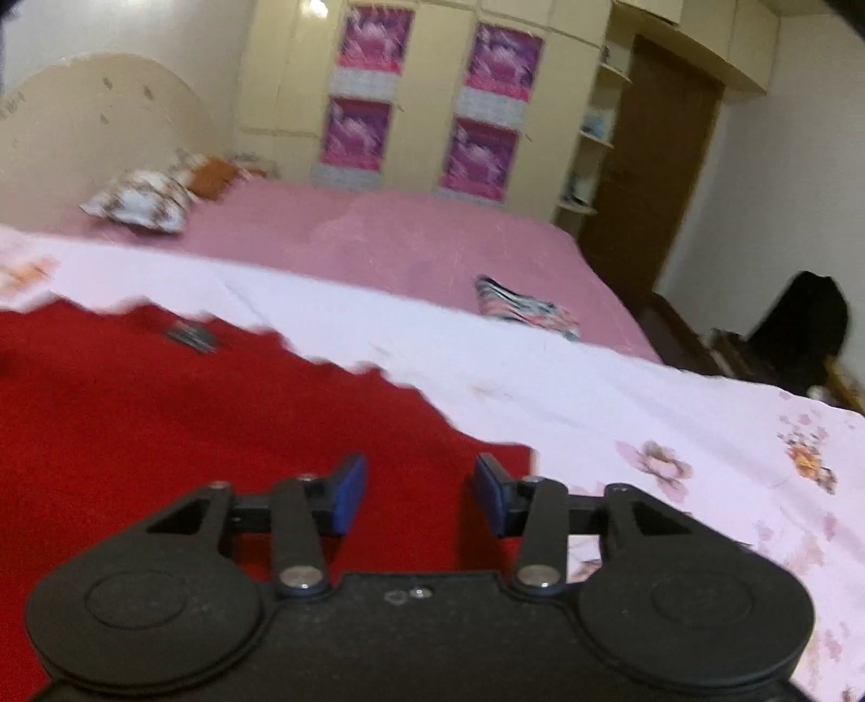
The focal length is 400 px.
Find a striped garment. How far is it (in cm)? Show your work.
Pixel: (500, 303)
Edge pixels: (476, 292), (579, 334)
Size in the image = √((579 - 476)² + (334 - 292)²) = 111 px
Actual size ≈ 27.1 cm
Distance from the camera = focal length · actual size / size in the image = 400 · 27.1 / 111 = 97.7 cm
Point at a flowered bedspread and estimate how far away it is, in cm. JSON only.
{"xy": [764, 464], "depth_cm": 28.1}
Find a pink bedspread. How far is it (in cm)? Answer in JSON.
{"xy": [425, 247], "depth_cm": 115.2}
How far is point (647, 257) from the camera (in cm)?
287.5
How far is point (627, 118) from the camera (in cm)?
222.1
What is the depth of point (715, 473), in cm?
26.4
